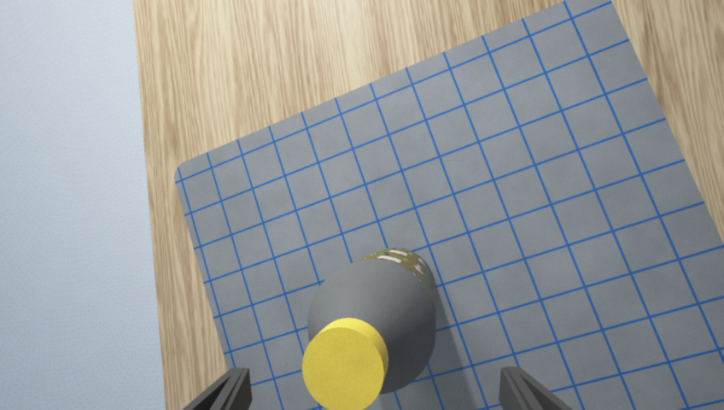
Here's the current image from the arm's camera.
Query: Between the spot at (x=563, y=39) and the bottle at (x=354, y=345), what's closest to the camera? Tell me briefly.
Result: The bottle at (x=354, y=345), I think.
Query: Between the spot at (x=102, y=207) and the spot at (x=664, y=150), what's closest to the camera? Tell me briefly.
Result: The spot at (x=664, y=150), I think.
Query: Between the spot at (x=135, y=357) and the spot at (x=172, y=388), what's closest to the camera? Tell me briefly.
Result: The spot at (x=172, y=388), I think.
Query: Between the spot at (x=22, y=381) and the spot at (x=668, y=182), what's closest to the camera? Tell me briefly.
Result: The spot at (x=668, y=182), I think.
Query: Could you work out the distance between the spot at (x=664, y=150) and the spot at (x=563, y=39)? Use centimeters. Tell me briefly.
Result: roughly 11.5 cm
